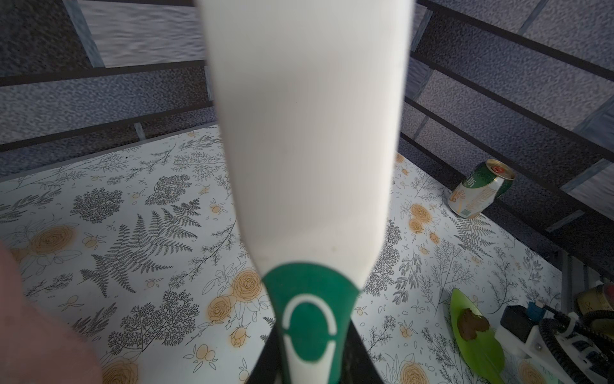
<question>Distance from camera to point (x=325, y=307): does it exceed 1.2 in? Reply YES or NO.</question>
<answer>YES.</answer>
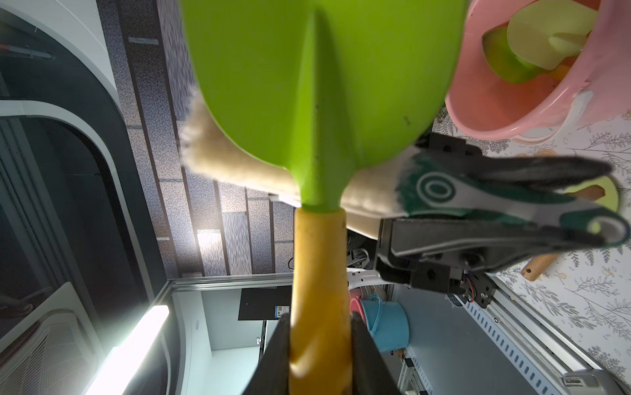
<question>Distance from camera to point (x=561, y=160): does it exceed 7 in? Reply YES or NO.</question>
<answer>NO.</answer>
